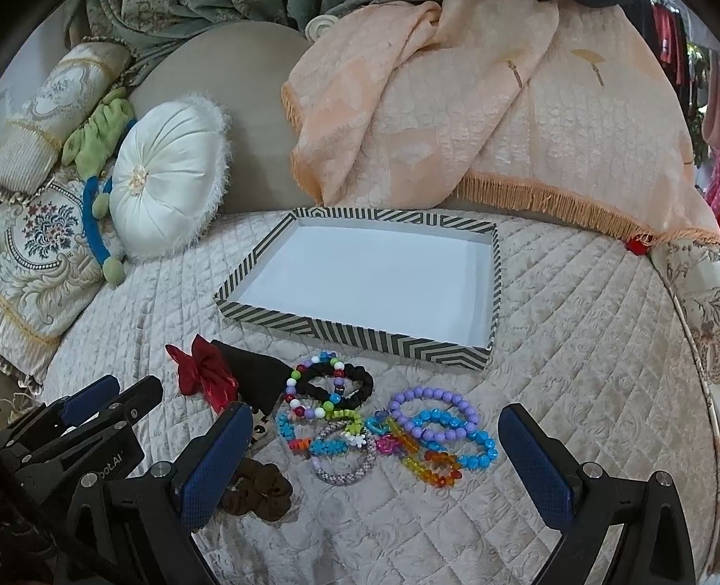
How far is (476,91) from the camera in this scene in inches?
14.27

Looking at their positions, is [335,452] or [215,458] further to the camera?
[335,452]

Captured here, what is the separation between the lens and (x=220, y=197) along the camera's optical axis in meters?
0.51

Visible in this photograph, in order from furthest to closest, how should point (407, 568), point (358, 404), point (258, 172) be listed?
point (258, 172) → point (358, 404) → point (407, 568)

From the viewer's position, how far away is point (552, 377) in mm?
241

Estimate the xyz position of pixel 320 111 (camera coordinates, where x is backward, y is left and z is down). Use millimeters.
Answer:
(-441, 69, -312)

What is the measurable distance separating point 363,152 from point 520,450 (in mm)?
512

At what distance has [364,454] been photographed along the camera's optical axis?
0.713 feet

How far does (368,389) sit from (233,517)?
0.560 ft

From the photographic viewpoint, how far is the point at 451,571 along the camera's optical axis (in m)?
0.13

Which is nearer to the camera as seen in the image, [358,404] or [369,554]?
[369,554]

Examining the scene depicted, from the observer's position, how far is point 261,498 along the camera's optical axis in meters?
0.17

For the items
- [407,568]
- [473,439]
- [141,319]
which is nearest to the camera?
[407,568]

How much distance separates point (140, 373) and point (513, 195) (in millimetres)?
623

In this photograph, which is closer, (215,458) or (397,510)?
(215,458)

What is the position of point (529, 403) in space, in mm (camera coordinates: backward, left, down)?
(-227, -156, 99)

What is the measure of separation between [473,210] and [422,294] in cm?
23.8

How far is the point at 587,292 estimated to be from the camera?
0.31m

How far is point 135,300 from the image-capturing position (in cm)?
45.3

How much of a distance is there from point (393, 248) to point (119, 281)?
60.9cm

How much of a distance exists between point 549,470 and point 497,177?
45.9cm

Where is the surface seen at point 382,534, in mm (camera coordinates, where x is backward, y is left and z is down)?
(-164, -15, 176)

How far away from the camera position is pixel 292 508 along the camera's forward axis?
18.7 cm
